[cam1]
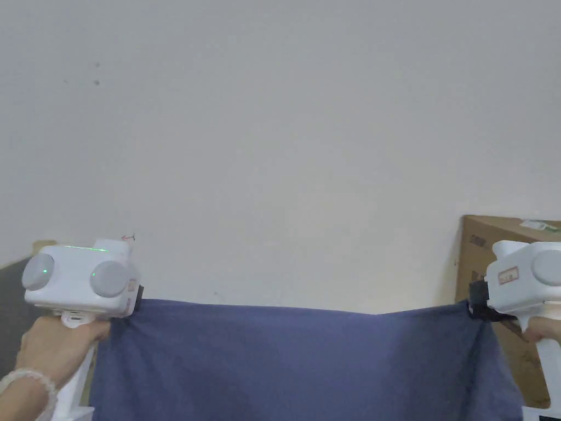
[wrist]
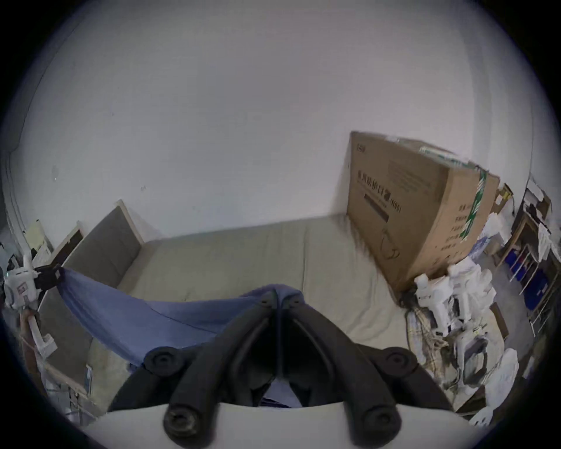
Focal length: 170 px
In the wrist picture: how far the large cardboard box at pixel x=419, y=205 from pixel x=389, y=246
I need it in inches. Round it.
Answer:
9 inches.
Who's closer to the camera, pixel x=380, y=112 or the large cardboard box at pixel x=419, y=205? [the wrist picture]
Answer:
The large cardboard box at pixel x=419, y=205.
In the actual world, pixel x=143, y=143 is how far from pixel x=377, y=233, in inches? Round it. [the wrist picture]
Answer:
52 inches.
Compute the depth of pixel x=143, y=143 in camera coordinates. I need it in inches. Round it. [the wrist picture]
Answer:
26 inches.
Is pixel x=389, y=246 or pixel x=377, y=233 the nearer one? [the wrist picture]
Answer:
Pixel x=389, y=246.
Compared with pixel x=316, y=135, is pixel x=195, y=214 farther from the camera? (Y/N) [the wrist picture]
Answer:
Y.
